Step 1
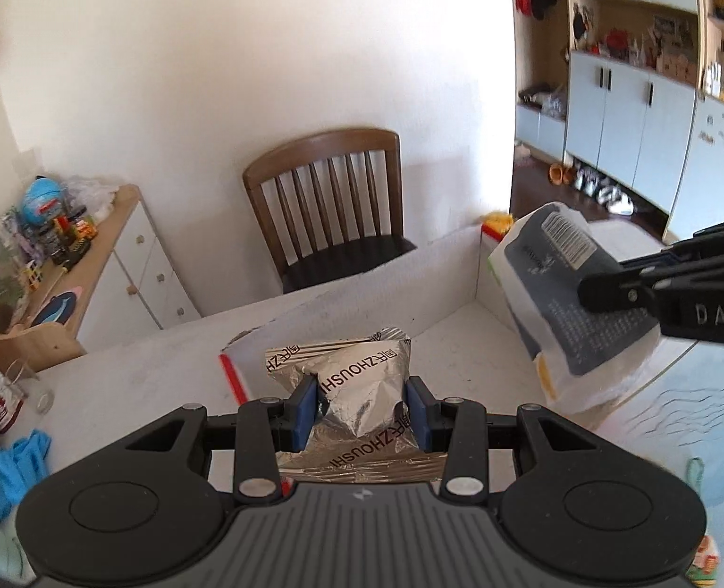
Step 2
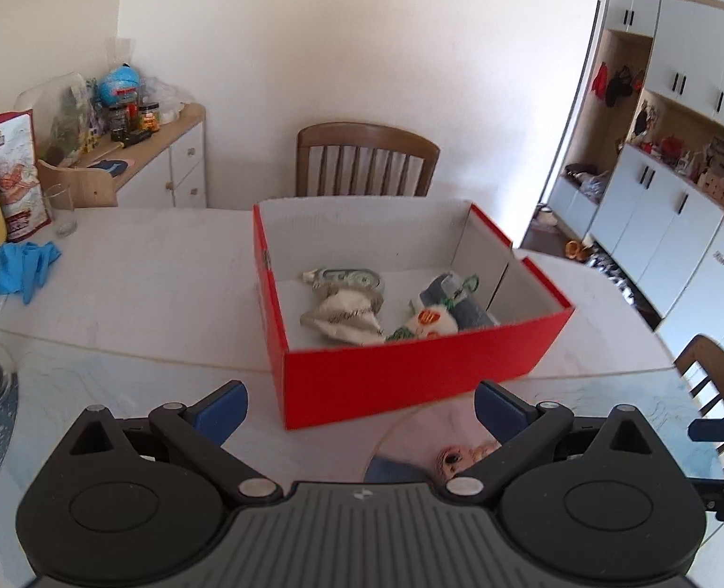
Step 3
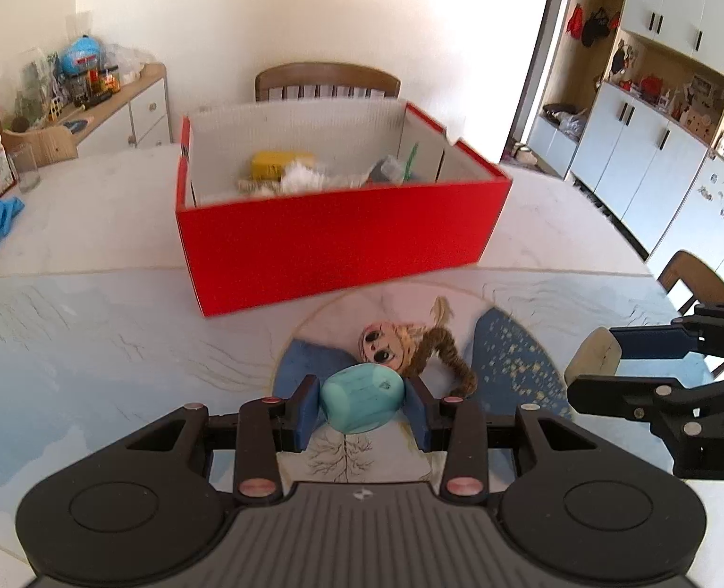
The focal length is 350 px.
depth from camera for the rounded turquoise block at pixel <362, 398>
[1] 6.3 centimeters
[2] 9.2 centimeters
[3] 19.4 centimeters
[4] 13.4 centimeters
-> 4
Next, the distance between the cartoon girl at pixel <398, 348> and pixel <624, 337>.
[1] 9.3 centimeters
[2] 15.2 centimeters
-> 2
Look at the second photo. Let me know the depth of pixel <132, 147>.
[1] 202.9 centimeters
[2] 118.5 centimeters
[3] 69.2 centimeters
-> 3
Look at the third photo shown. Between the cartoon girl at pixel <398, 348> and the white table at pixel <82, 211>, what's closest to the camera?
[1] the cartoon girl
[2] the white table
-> 1
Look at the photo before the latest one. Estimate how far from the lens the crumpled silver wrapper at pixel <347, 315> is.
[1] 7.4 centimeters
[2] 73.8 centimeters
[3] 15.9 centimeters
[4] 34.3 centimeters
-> 4
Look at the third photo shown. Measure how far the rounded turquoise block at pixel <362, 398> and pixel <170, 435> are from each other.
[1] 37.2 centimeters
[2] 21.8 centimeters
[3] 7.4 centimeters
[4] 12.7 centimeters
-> 3
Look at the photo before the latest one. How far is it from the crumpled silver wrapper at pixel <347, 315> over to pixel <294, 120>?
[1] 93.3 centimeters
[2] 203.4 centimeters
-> 1
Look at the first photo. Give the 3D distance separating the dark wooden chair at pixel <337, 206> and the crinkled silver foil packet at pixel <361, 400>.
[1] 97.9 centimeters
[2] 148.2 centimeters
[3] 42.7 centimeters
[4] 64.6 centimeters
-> 1
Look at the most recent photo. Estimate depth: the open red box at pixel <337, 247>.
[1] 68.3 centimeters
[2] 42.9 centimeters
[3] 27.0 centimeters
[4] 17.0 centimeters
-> 3
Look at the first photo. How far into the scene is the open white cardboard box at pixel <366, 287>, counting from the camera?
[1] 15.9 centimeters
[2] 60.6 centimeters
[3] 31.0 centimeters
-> 3
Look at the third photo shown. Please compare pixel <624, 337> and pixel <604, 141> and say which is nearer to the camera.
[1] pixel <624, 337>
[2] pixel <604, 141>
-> 1
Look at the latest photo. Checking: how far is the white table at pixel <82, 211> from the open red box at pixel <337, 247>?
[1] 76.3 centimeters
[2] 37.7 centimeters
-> 2
